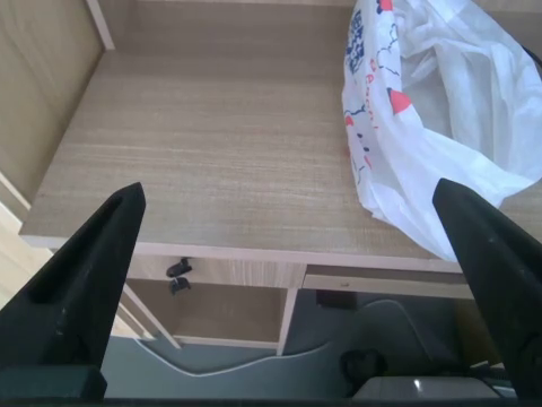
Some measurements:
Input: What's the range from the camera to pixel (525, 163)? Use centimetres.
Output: 34 centimetres
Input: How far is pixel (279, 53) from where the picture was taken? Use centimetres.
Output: 55 centimetres
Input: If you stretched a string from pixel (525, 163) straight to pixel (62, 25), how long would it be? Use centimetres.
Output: 52 centimetres
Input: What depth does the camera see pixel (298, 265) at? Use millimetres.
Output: 435 millimetres
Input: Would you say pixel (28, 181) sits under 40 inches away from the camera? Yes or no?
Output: Yes
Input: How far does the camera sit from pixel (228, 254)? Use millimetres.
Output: 379 millimetres
